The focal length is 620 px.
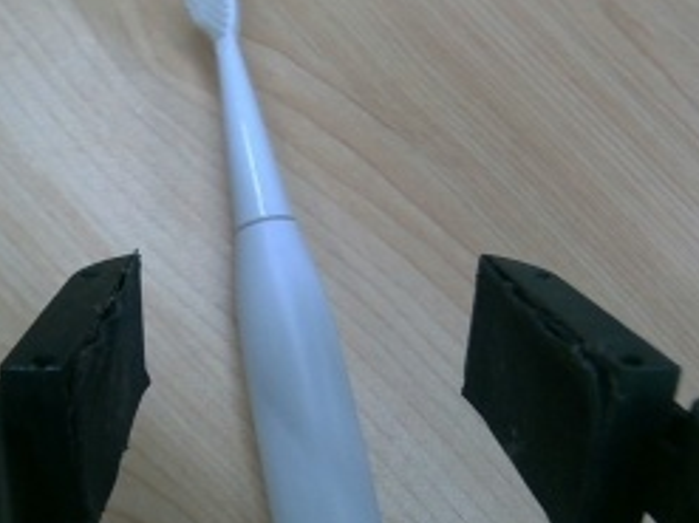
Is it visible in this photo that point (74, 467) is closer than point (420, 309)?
Yes

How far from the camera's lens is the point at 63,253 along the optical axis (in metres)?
0.156

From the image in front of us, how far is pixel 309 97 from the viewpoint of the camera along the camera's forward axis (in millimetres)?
187

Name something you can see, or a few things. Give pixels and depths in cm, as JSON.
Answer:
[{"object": "white toothbrush", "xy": [281, 303], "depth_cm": 15.3}]

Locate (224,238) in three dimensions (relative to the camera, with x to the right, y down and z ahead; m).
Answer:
(-0.035, -0.006, 0.168)

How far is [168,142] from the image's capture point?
0.172 m

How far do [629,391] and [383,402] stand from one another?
0.328 feet

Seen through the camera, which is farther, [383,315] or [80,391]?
[383,315]

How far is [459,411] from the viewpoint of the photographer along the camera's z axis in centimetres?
17.2

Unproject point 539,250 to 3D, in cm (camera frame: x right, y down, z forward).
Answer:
(5.5, -0.3, 19.1)

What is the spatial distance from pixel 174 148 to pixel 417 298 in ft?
0.268

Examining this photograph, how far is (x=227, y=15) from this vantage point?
17.4 cm

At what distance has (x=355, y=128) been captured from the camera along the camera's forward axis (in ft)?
0.615

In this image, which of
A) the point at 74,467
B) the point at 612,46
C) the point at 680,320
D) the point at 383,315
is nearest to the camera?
the point at 74,467

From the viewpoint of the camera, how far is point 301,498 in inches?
5.59

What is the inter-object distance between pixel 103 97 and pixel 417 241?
101 millimetres

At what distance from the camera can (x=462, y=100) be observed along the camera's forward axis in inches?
7.85

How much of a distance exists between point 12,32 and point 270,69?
0.078 metres
